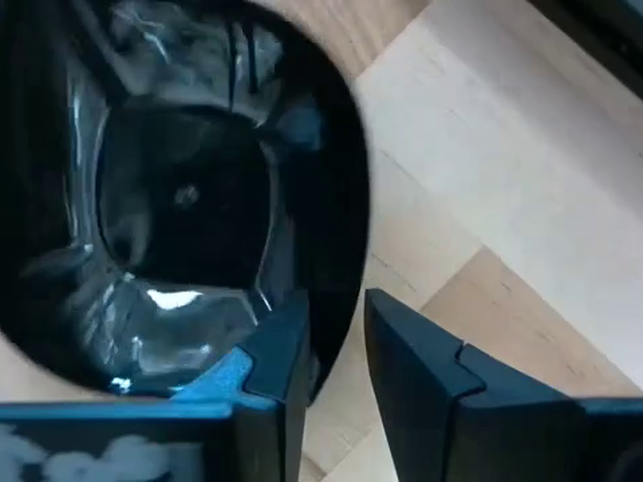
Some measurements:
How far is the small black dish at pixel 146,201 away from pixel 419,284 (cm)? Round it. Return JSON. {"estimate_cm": 8}
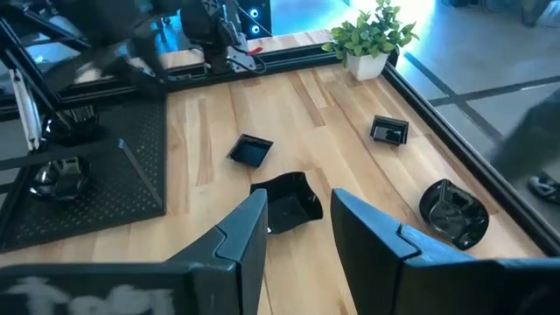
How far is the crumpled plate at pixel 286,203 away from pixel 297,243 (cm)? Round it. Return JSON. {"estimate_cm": 6}
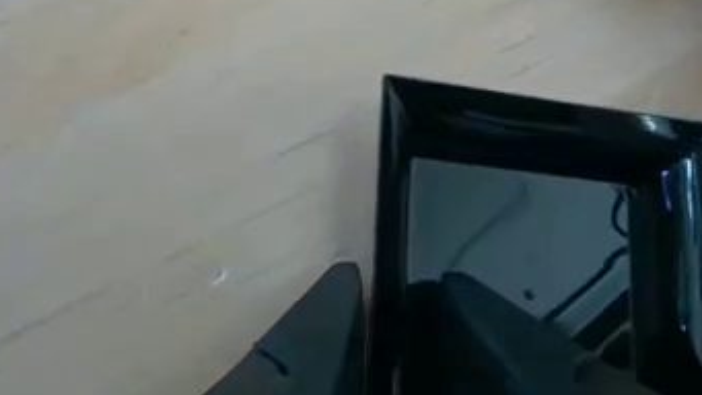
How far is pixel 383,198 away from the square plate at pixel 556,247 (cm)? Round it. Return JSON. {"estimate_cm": 3}
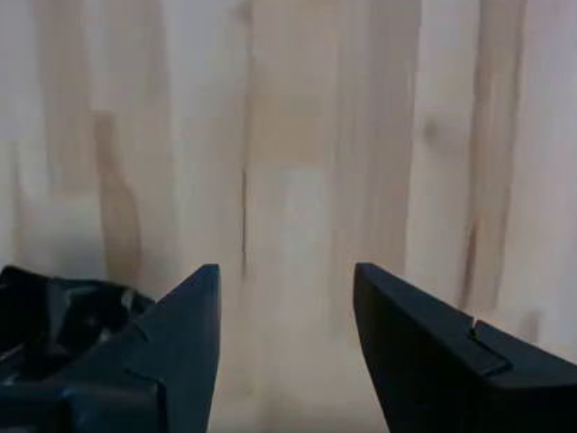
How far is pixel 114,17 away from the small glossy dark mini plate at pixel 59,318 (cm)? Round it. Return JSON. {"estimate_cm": 17}
